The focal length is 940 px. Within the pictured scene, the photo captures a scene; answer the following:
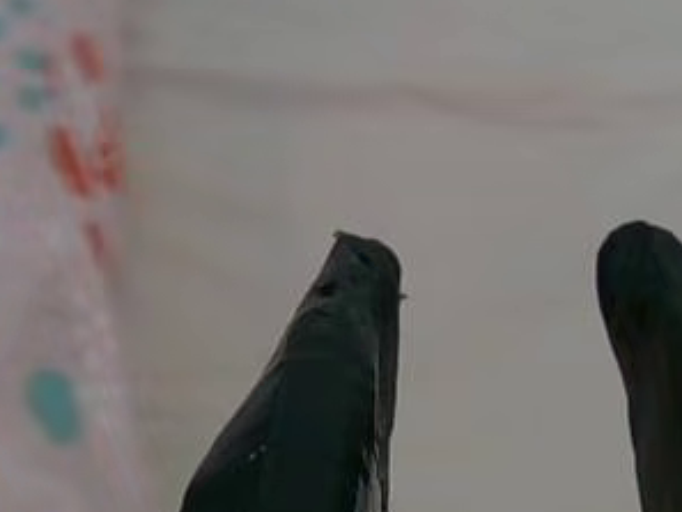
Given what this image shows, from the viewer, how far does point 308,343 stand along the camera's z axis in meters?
0.082

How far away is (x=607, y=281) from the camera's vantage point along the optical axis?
0.339 ft

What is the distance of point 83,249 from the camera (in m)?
0.381

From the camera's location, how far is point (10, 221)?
35.8 cm

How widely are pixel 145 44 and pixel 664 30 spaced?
29.9cm

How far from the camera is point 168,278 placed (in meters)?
0.458

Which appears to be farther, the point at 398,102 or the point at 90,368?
the point at 398,102

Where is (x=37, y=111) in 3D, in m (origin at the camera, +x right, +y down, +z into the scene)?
(-0.126, -0.061, 0.394)

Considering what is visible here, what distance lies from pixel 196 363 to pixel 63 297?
0.288 ft

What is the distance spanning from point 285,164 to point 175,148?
0.205 ft

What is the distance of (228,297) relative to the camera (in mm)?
448

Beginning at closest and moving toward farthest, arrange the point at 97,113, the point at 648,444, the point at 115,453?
the point at 648,444 → the point at 115,453 → the point at 97,113

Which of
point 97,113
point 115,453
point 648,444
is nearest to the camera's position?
point 648,444

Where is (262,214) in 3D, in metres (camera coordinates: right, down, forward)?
(-0.038, -0.021, 0.470)

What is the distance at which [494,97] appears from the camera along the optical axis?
1.606 ft

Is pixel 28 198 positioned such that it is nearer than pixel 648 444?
No

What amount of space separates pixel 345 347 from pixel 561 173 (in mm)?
397

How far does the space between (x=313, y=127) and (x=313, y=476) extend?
1.433ft

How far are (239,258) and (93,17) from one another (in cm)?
14.2

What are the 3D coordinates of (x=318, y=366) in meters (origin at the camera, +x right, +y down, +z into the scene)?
(-0.002, 0.009, 0.077)

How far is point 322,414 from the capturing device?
0.072 m

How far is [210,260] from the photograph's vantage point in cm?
46.0

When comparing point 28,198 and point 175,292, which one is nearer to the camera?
point 28,198
